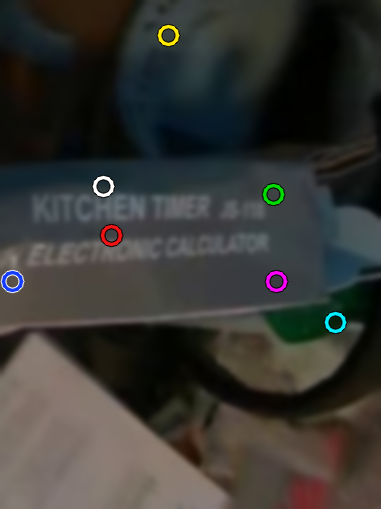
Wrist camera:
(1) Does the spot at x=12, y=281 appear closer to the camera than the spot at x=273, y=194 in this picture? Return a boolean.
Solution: true
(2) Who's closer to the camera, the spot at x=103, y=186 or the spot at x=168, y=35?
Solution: the spot at x=103, y=186
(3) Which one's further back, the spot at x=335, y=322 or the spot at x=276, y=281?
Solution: the spot at x=335, y=322
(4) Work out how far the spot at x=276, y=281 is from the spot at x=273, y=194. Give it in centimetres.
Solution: 1.1 cm
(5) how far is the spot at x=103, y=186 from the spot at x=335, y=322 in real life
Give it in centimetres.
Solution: 6.0 cm
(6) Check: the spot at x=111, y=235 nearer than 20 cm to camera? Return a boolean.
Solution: true
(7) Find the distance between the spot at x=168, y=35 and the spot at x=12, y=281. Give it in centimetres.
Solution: 14.2 cm
